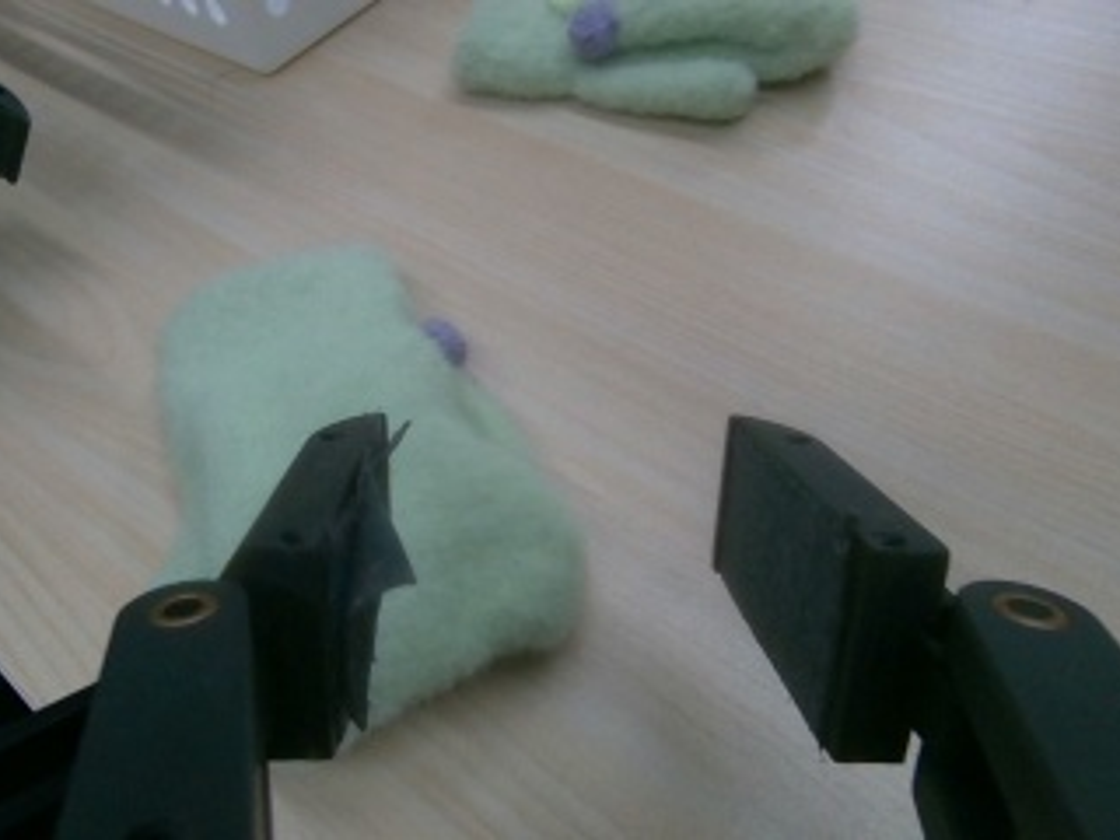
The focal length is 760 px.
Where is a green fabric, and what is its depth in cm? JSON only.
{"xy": [705, 47], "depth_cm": 21.5}
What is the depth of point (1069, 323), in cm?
16.7
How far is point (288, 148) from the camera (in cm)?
23.7
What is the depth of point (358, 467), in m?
0.086
